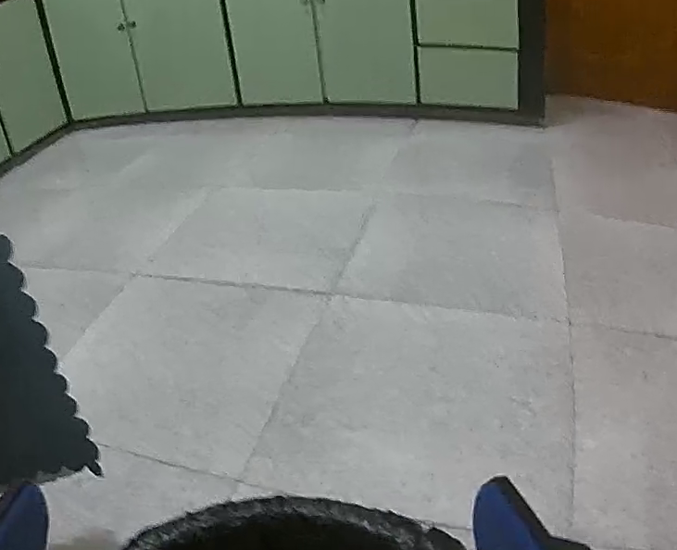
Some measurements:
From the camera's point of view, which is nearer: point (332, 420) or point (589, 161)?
Point (332, 420) is closer to the camera.
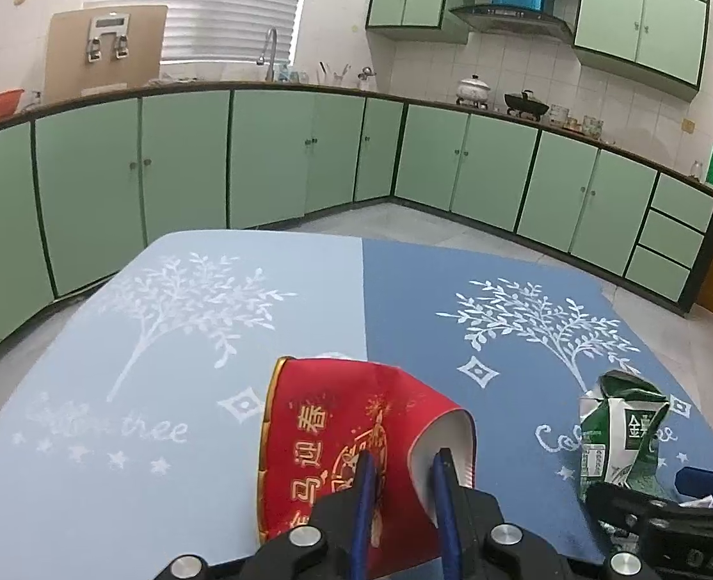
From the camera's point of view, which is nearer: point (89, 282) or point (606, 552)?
Point (606, 552) is closer to the camera.
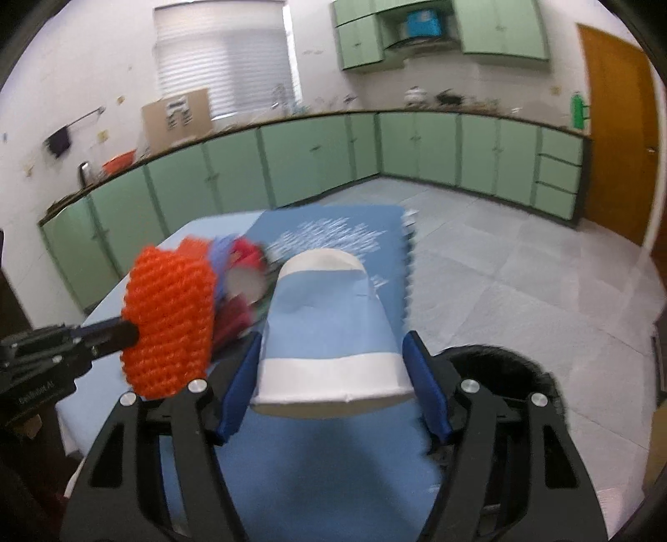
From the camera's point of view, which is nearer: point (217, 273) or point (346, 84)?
Point (217, 273) is closer to the camera.
